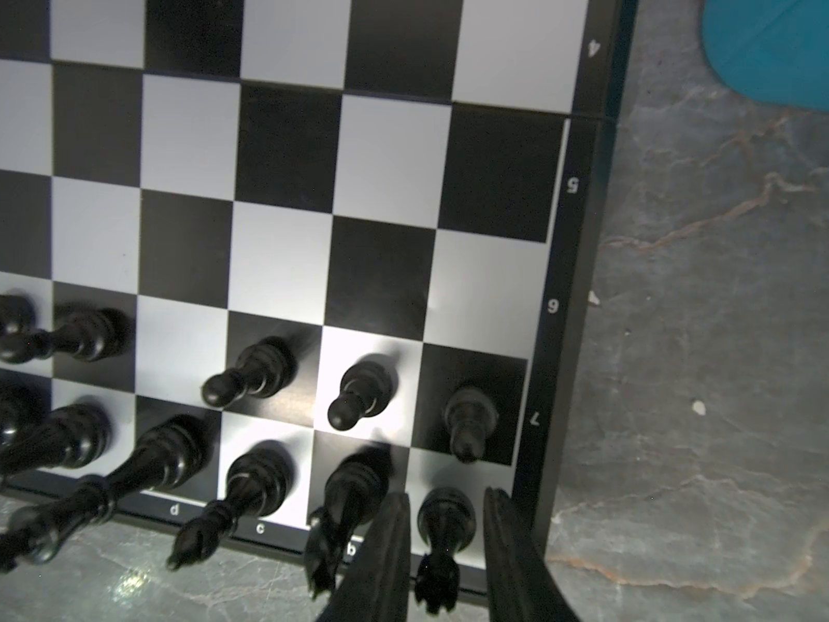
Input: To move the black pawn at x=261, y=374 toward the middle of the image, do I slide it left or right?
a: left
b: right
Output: b
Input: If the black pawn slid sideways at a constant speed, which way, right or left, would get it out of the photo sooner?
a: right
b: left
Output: b
